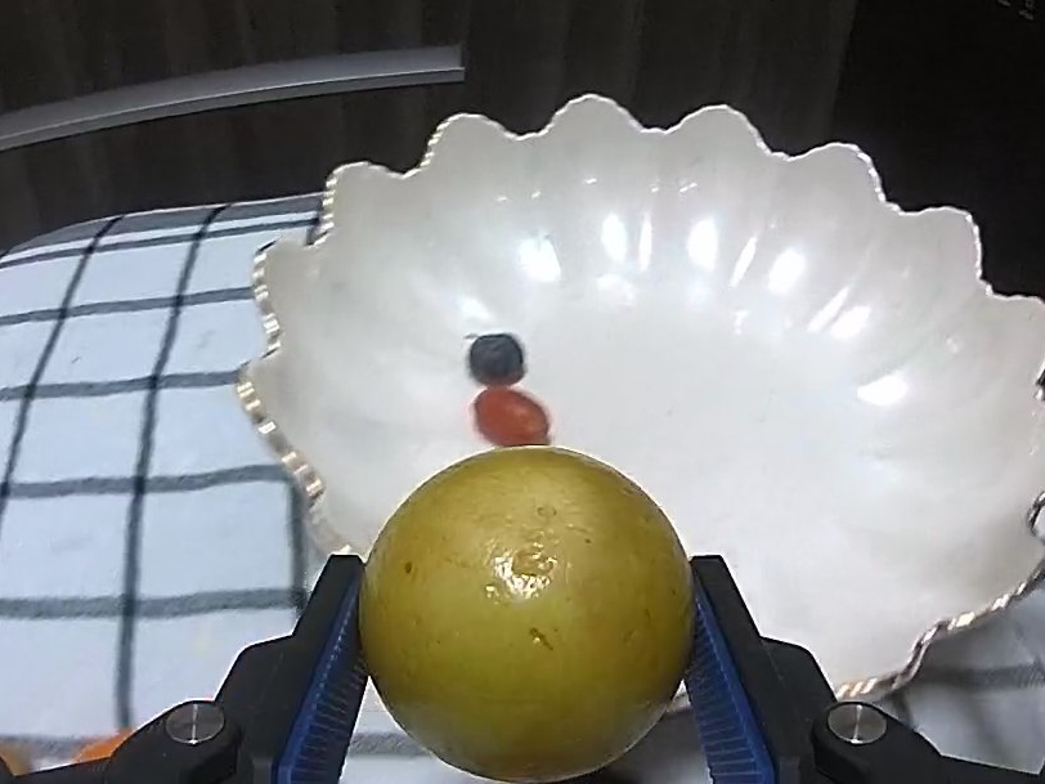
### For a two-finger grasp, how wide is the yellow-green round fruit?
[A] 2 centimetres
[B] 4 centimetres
[B] 4 centimetres

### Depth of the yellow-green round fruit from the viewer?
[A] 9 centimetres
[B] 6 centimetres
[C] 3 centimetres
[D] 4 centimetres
[A] 9 centimetres

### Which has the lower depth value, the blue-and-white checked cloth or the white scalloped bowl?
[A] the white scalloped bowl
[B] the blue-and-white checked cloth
[B] the blue-and-white checked cloth

